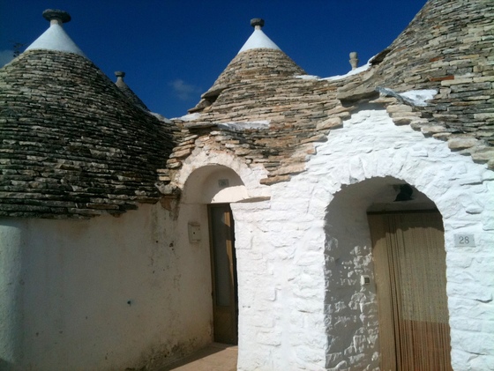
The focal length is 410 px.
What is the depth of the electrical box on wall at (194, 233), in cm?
690.2
